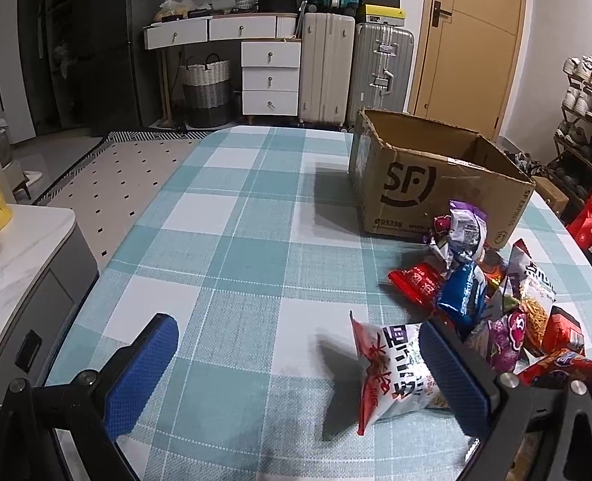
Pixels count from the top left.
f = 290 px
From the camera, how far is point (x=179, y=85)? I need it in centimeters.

approximately 161.5 centimeters

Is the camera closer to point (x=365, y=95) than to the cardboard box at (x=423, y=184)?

no

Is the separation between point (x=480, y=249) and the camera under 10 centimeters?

no

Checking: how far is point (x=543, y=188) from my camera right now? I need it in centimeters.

approximately 113.8 centimeters

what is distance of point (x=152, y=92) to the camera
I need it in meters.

approximately 1.593 meters

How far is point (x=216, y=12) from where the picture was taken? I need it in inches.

approximately 50.9 inches

